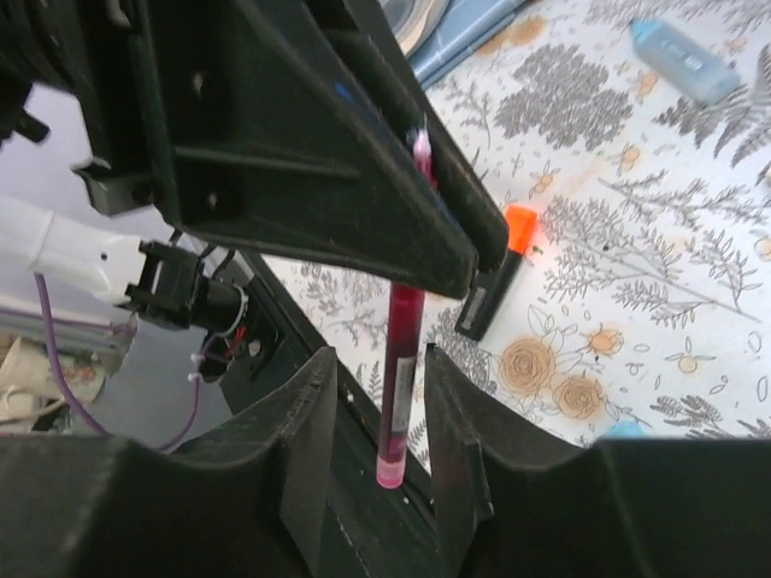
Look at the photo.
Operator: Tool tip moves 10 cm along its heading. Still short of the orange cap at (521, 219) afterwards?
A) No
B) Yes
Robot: B
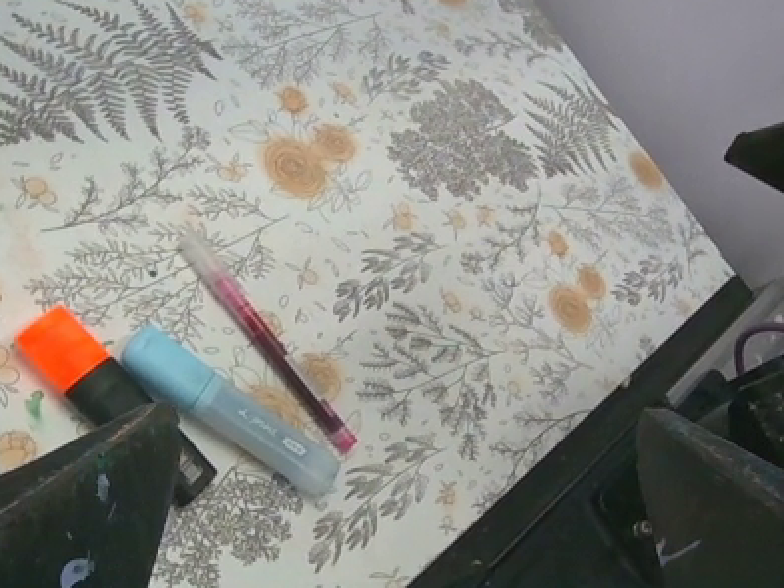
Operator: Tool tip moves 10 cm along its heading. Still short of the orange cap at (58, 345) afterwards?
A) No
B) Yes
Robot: B
